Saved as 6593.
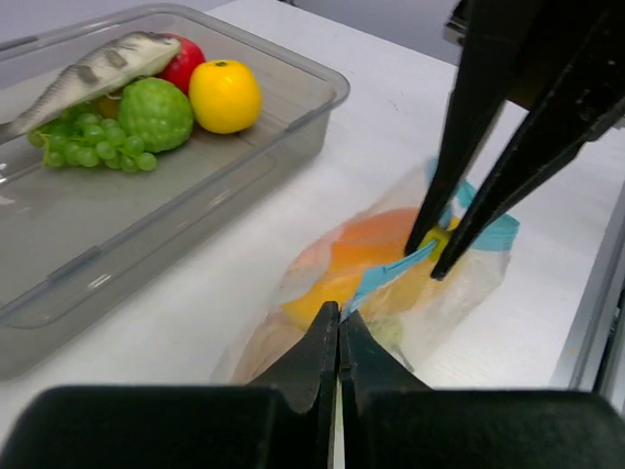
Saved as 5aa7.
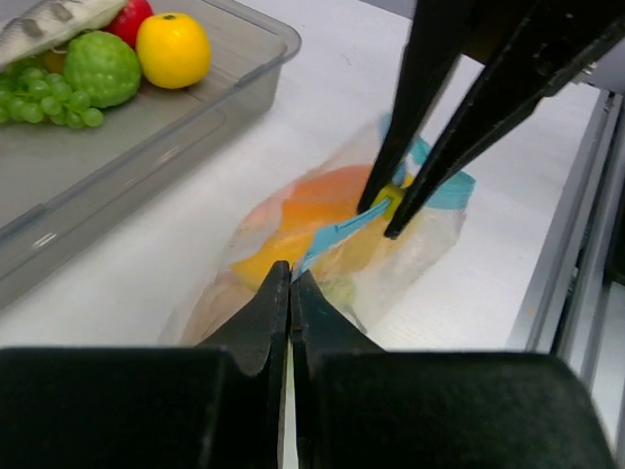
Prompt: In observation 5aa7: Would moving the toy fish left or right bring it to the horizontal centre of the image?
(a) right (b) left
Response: (a)

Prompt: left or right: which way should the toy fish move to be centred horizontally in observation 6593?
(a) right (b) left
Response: (a)

